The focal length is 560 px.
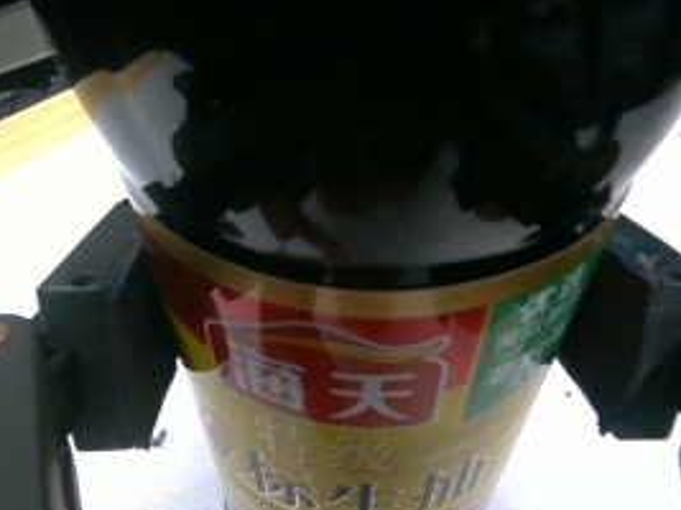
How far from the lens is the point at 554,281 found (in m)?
0.070

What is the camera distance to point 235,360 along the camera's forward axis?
77 millimetres

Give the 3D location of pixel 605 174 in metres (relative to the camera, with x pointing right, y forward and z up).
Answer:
(0.029, 0.061, 0.009)

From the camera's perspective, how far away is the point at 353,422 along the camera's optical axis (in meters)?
0.078

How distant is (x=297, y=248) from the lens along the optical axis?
0.202ft

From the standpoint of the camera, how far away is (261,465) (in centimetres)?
9.1

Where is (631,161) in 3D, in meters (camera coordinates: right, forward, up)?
(0.032, 0.062, 0.010)

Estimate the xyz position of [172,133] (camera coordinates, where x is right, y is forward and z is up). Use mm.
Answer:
(-17, 56, 12)

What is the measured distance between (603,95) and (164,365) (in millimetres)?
76

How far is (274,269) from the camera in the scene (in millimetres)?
65

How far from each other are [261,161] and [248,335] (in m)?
0.027

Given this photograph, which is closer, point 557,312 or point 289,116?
point 289,116

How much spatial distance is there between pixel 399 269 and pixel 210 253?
23mm

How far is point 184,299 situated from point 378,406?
0.030m

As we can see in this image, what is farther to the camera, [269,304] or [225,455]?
[225,455]

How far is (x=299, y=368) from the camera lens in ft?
0.239

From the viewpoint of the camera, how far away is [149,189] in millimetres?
67

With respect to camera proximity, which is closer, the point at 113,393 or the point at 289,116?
the point at 289,116

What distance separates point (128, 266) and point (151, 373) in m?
0.019

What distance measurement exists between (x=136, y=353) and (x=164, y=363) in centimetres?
1.1

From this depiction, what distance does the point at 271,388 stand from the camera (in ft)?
0.253
